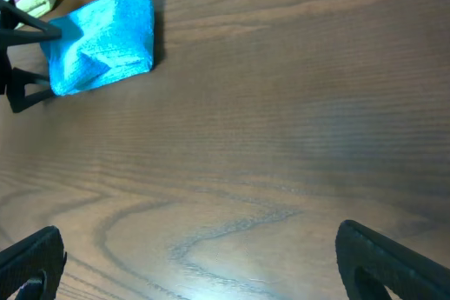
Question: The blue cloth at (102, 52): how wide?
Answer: It measures about 0.103 meters.

